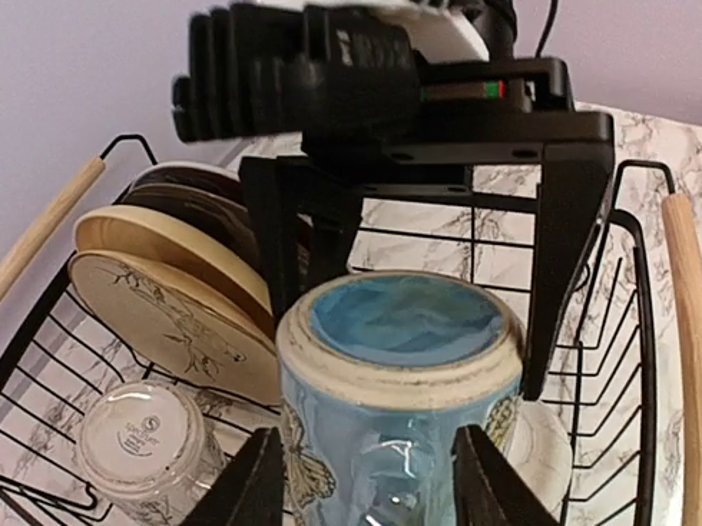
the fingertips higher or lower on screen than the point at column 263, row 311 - lower
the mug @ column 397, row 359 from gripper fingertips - 3.8 cm
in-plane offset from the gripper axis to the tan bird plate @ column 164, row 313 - left: 15.6 cm, then down: 13.6 cm
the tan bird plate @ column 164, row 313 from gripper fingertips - 30.0 cm
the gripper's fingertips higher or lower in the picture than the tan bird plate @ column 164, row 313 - lower
